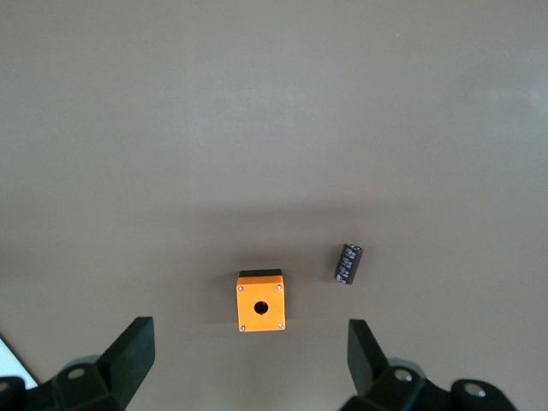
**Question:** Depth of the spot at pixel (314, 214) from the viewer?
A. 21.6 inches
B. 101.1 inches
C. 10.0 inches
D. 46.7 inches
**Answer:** A.

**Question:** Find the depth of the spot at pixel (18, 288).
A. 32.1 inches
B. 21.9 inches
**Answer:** B.

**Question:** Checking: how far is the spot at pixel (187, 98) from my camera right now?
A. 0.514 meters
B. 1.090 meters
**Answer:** A.

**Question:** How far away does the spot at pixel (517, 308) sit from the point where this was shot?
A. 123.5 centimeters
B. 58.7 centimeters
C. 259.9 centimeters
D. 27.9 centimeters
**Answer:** B.

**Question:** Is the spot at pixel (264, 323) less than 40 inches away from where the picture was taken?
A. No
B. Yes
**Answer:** B.

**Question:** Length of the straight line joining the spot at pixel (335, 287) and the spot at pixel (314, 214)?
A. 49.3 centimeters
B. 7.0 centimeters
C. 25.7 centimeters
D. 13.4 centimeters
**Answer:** D.

